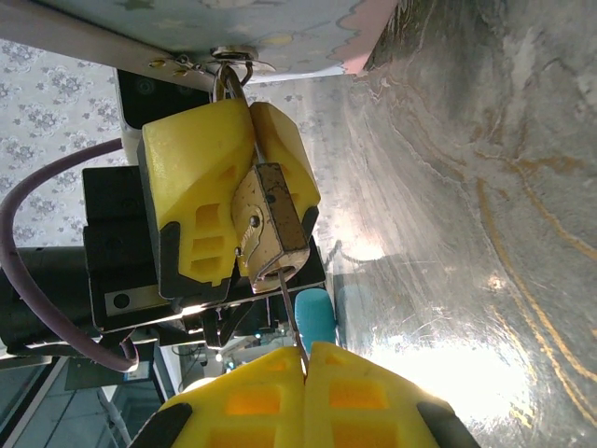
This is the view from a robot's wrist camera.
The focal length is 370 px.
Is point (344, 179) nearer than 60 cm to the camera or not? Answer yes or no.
yes
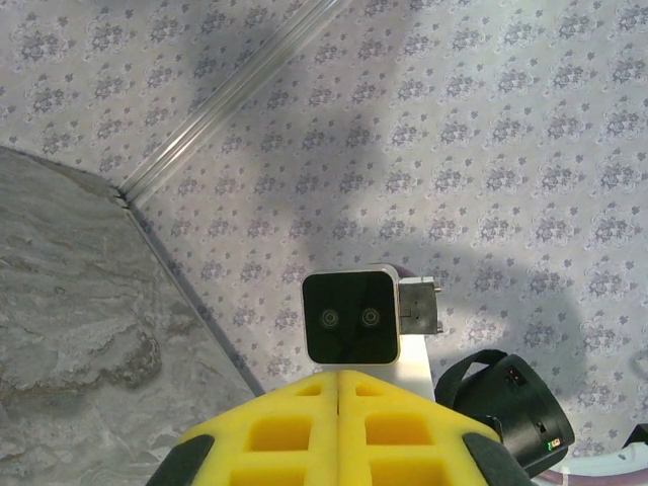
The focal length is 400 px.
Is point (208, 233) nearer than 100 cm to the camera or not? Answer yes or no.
yes
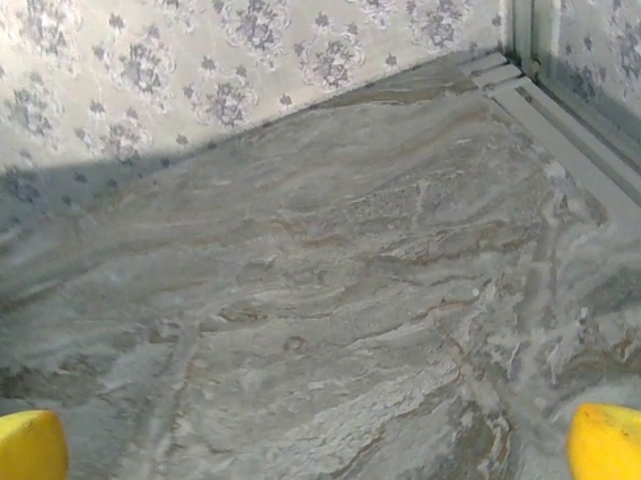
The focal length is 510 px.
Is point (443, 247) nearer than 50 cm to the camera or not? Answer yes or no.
yes
